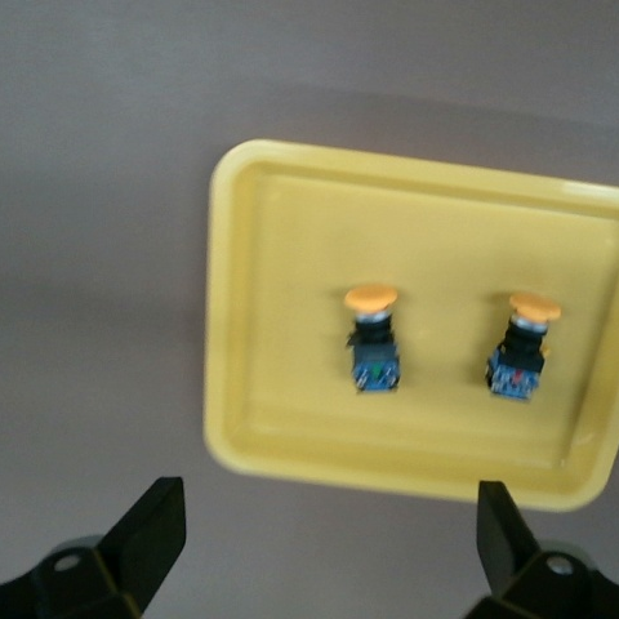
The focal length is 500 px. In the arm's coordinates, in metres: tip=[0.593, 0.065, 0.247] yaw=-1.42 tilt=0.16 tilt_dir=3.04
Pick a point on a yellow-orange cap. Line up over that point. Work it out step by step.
Yellow-orange cap: at (368, 299)
Spot straight below the gripper: (363, 316)
Error right in the picture ≈ 0.004 m
Error up in the picture ≈ 0.013 m
Picture right, in the arm's axes = (cos(yaw), sin(yaw)) = (cos(-1.42), sin(-1.42)) = (0.150, -0.989)
Picture up, in the arm's axes = (-sin(yaw), cos(yaw)) = (0.989, 0.150)
Move = error right × picture right + error up × picture up = 0.004 × (0.150, -0.989) + 0.013 × (0.989, 0.150) = (0.013, -0.002) m
New position = tip + move = (0.593, 0.065) + (0.013, -0.002) = (0.606, 0.063) m
Distance to move = √(0.013² + (-0.002)²) = 0.013 m
Lined up already (within 0.02 m)? 0.013 < 0.02, so yes
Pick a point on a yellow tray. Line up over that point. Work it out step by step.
Yellow tray: at (312, 222)
Spot straight below the gripper: (363, 316)
Error right in the picture ≈ -0.038 m
Error up in the picture ≈ 0.067 m
Picture right, in the arm's axes = (cos(yaw), sin(yaw)) = (cos(-1.42), sin(-1.42)) = (0.150, -0.989)
Picture up, in the arm's axes = (-sin(yaw), cos(yaw)) = (0.989, 0.150)
Move = error right × picture right + error up × picture up = -0.038 × (0.150, -0.989) + 0.067 × (0.989, 0.150) = (0.061, 0.048) m
New position = tip + move = (0.593, 0.065) + (0.061, 0.048) = (0.654, 0.113) m
Distance to move = √(0.061² + 0.048²) = 0.078 m
Lined up already (within 0.02 m)? 0.078 ≥ 0.02, so no
